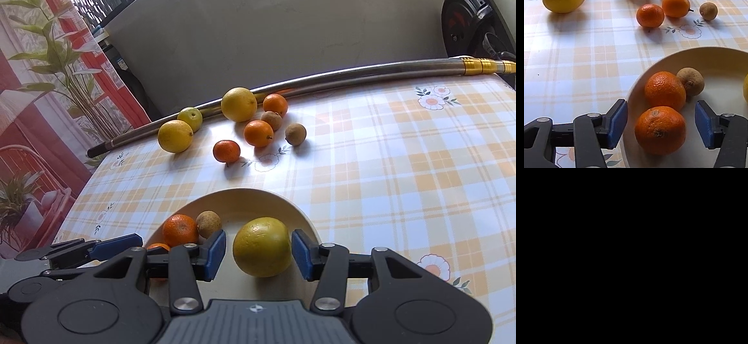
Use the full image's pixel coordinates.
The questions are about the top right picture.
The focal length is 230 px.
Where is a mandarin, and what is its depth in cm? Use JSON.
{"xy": [660, 130], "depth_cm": 15.5}
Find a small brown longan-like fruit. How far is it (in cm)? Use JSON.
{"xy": [690, 81], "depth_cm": 21.0}
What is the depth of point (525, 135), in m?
0.080
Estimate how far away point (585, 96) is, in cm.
21.1
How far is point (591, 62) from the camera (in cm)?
24.5
